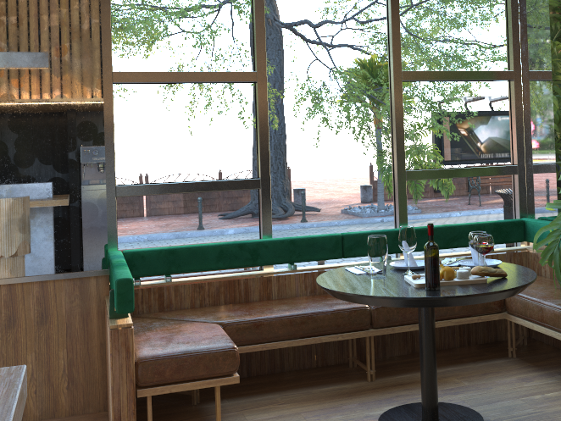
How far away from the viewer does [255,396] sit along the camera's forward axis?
4484mm

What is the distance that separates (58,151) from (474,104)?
2.89 meters

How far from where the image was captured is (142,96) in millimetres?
4776

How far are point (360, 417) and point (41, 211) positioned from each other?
2.04 metres

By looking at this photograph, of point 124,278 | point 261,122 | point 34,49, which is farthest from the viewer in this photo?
point 261,122

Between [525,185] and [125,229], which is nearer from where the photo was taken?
[125,229]

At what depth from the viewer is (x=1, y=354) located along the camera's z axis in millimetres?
4269

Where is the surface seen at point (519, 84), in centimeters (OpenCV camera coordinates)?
(177, -93, 537)

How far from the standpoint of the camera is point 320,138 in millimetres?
5082

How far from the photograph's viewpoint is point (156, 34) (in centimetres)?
477

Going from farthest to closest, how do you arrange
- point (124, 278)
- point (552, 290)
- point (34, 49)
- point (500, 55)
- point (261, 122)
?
point (500, 55)
point (261, 122)
point (552, 290)
point (34, 49)
point (124, 278)

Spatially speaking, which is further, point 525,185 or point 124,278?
point 525,185

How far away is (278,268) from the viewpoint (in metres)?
5.07

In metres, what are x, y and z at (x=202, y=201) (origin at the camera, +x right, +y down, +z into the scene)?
(-0.50, -0.07, 4.92)

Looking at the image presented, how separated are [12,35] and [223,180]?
1.51m

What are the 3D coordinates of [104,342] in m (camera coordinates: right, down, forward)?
(-0.97, 0.72, 4.40)

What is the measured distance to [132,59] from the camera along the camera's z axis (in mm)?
4745

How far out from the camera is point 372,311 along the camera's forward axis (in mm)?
4533

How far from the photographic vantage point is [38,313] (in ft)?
14.1

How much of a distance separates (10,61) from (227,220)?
1.63 m

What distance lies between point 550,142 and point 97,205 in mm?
3028

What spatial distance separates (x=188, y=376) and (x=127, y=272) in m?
0.58
